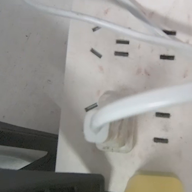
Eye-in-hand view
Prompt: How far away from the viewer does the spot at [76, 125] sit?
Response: 14.2 centimeters

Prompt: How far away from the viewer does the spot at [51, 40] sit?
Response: 17.5 centimeters

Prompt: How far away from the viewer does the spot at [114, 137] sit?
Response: 12.2 centimeters

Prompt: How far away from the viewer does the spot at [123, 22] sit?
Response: 13.8 centimeters

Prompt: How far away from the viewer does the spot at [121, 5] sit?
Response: 13.9 centimeters

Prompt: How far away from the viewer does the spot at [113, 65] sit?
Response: 13.9 centimeters

